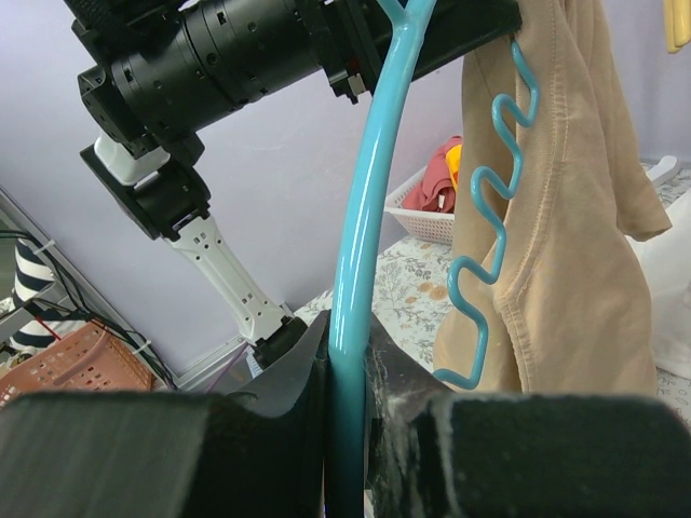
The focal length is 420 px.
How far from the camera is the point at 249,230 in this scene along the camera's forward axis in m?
0.90

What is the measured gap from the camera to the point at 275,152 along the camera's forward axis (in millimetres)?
871

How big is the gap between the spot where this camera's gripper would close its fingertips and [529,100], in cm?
16.2

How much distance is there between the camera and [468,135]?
0.827ft

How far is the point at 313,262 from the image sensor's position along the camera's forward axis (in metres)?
0.98

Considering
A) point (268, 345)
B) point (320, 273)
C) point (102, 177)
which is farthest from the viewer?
point (320, 273)

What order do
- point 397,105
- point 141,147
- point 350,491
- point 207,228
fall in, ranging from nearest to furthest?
point 350,491, point 397,105, point 141,147, point 207,228

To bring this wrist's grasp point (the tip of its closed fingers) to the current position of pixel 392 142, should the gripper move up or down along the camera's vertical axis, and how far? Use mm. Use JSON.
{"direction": "up", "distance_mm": 53}

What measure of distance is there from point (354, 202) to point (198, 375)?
0.89 metres

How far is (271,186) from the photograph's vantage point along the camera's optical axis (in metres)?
0.89

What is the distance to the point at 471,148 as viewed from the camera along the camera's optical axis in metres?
0.25

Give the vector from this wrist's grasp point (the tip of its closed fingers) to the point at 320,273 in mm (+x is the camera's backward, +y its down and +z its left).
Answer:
(-846, 4, 68)

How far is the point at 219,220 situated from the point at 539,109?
2.430 ft

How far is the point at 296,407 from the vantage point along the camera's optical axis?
68 mm

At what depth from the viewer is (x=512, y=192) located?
0.23m

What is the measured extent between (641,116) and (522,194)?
74.6 cm

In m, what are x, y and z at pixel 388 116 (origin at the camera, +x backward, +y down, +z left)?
(-0.120, -0.042, -0.011)

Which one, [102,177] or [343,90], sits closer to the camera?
[343,90]

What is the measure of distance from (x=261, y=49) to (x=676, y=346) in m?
0.52

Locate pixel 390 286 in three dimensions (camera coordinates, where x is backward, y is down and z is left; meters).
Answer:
(-0.849, 0.045, -0.082)

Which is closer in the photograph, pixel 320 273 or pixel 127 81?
pixel 127 81

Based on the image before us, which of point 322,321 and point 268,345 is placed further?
point 268,345

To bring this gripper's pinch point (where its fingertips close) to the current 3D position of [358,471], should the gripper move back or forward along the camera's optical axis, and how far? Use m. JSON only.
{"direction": "back", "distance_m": 0.054}

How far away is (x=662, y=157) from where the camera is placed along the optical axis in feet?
2.62

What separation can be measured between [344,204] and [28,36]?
624 millimetres

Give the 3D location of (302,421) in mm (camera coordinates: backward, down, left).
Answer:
(-60, 22, 7)

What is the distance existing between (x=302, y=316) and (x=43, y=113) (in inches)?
23.03
